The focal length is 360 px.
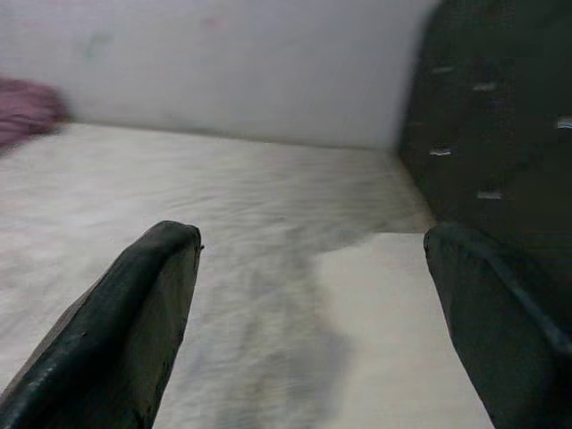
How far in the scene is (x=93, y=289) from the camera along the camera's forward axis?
6.6 cm

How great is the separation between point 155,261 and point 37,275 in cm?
72.6

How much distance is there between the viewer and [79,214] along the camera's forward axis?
836 millimetres

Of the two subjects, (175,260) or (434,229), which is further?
(434,229)

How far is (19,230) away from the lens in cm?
77.2

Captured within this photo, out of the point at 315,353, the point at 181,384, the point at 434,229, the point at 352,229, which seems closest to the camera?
the point at 434,229

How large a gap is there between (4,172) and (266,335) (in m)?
0.89

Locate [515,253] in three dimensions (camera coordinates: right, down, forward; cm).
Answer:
(4.7, 0.8, 7.5)

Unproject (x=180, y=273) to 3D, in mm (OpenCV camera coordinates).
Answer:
(-25, 14, 85)

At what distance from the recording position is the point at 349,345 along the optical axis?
1.463ft

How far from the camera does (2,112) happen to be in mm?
1189

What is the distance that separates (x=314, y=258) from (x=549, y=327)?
709 millimetres

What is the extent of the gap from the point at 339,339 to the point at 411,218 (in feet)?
1.82

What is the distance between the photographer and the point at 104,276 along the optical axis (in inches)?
2.72

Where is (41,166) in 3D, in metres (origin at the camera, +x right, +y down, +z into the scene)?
(-0.695, -0.130, 1.020)

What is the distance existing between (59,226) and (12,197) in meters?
0.20

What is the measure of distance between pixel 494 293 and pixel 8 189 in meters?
1.12

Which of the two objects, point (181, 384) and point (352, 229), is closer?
point (181, 384)

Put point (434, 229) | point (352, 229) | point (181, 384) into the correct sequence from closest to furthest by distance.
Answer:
point (434, 229) < point (181, 384) < point (352, 229)

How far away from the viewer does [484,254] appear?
7.6 centimetres

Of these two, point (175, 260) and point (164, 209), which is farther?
point (164, 209)

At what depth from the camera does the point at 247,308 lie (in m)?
0.63

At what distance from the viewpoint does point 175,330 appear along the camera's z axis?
0.08 m
